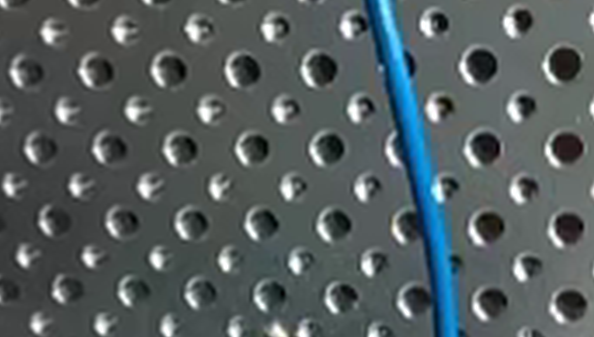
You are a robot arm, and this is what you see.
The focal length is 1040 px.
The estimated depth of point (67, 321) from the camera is thirty-one centimetres.
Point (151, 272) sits twenty-nine centimetres from the camera.
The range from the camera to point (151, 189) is twenty-nine centimetres.
